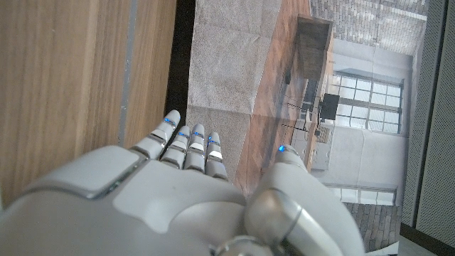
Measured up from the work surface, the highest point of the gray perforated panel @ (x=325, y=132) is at 530 mm.
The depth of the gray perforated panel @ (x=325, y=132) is 520 mm.
